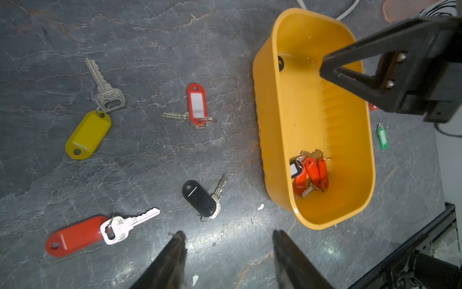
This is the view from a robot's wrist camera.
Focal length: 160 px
**Left of the end effector or right of it, where's the shallow yellow plastic box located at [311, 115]?**
right

**Looking at the fingertips, which is closer: the red-tagged key located at [77, 236] or the silver metal key located at [122, 225]?**
the silver metal key

**What's the approach-axis offset to the shallow yellow plastic box from the fingertips (centimetres)?**
20.8 centimeters

**What's the tool-frame vertical offset between the gripper's line and the shallow yellow plastic box (centimetres)?**
up by 0.6 centimeters

